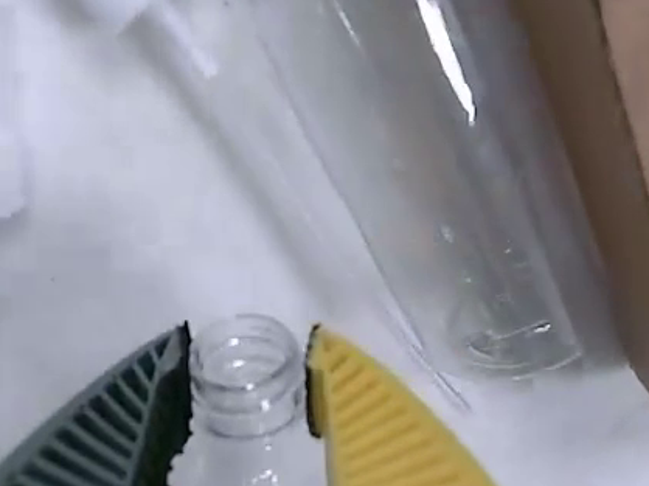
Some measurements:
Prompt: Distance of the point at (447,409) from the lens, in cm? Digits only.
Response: 19.7

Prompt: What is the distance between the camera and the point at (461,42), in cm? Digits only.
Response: 15.3

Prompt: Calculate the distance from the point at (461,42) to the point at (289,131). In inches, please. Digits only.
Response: 1.6

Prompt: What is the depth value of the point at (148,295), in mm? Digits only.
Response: 169

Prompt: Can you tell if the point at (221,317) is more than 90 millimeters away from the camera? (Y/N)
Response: Y.

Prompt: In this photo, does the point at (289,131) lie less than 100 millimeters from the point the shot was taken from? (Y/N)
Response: N.

